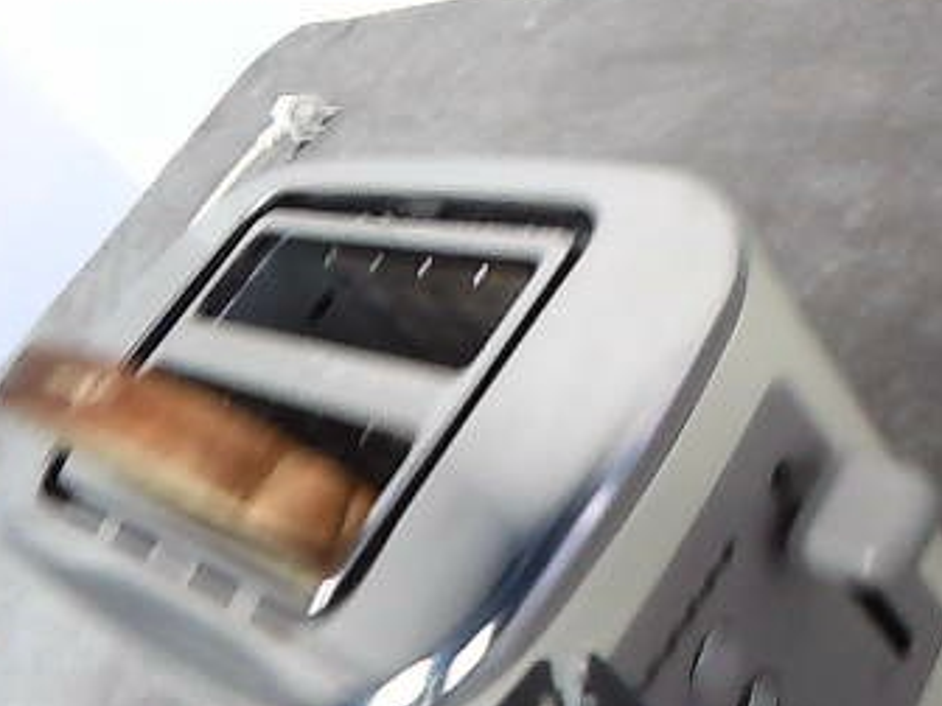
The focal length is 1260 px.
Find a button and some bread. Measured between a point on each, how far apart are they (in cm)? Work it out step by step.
Button: pixel (876, 519), depth ~ 25.7 cm
Bread: pixel (197, 466), depth ~ 28.5 cm
Gap across the image ~ 14.6 cm
Depth gap = 28.5 - 25.7 = 2.8 cm
Total distance = sqrt(gap across the image**2 + depth gap**2) = sqrt(14.6**2 + 2.8**2) = 14.9 cm
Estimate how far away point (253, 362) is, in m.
0.34
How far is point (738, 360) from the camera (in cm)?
26.2
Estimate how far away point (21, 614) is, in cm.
70.9
